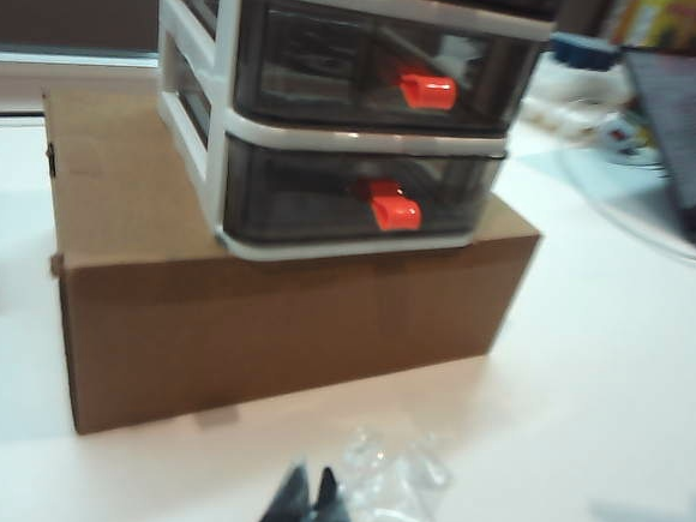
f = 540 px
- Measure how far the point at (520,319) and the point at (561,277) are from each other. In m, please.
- 0.094 meters
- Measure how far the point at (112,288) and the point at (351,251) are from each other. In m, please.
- 0.101 meters
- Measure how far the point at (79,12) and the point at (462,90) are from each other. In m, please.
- 0.511 meters
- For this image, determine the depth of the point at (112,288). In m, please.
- 0.220 meters
